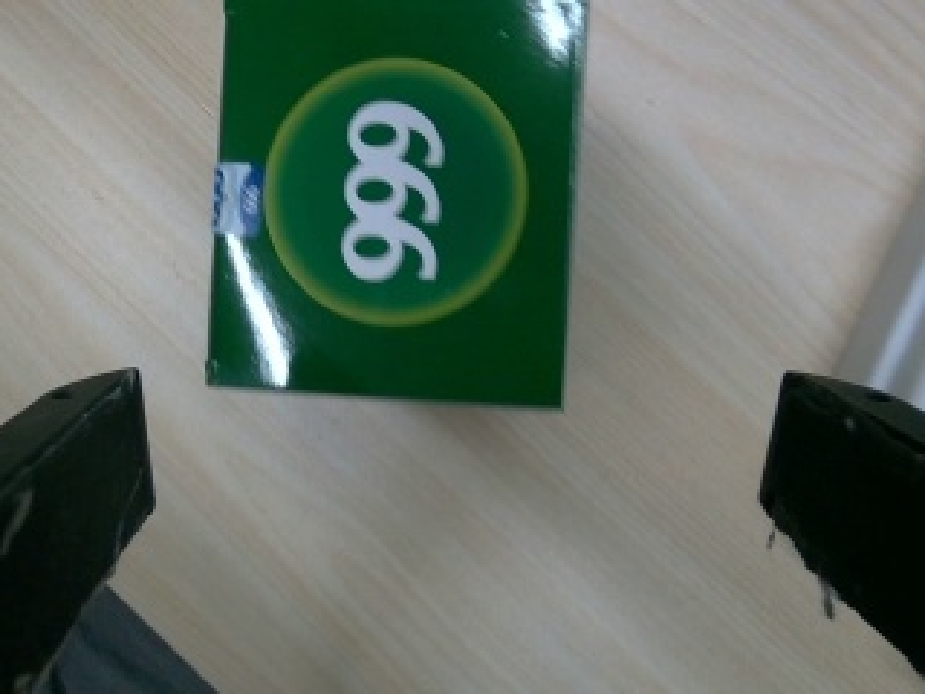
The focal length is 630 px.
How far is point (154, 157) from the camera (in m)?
0.212
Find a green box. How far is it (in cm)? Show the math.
Position in the image: (391, 224)
Opposite edges: (219, 184), (571, 204)
Size in pixels = √((571 - 219)² + (204 - 184)²) = 353 px
Physical size ≈ 6.4 cm
Depth = focal length · physical size / size in pixels = 630 · 6.4 / 353 = 11.4 cm
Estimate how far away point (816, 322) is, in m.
0.194
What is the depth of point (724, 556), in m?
0.198
